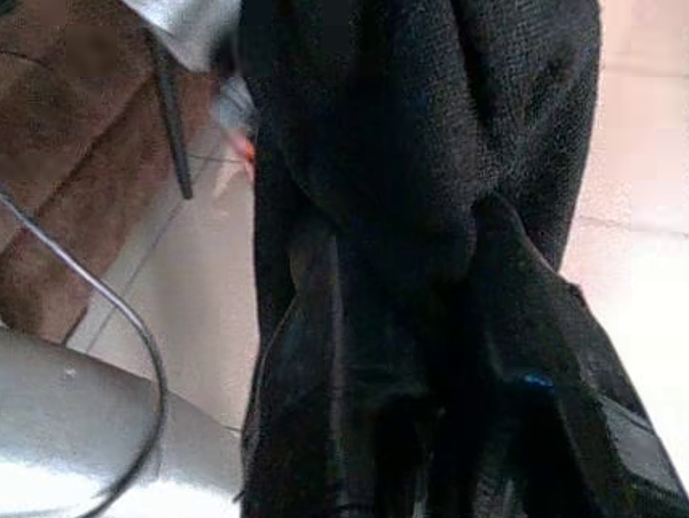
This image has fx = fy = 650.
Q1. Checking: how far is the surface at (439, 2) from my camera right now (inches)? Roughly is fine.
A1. Roughly 2 inches

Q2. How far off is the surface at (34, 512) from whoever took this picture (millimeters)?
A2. Roughly 284 millimeters

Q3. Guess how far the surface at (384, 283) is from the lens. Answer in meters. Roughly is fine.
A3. Roughly 0.07 meters

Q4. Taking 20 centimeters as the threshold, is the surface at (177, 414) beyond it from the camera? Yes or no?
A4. Yes

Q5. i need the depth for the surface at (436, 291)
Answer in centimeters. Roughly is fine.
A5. Roughly 7 centimeters

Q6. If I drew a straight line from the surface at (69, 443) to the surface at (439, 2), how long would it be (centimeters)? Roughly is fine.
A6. Roughly 28 centimeters

